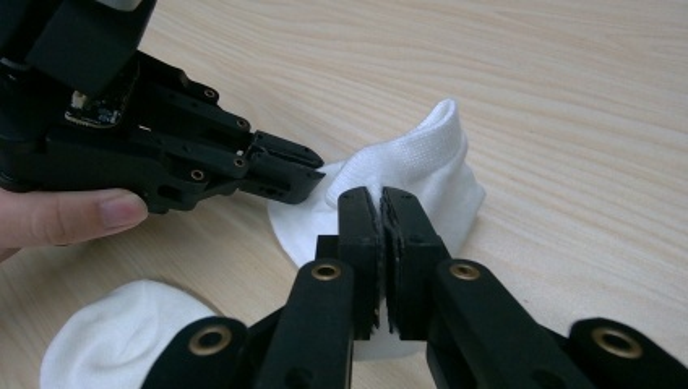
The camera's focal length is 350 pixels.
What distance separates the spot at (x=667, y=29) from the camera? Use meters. 0.223 m
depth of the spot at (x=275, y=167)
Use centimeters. 17.0 cm
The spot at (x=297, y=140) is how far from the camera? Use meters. 0.228 m
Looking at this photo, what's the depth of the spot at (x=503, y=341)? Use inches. 2.0 in
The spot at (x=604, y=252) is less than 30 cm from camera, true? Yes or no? Yes
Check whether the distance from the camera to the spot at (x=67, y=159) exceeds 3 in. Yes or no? Yes
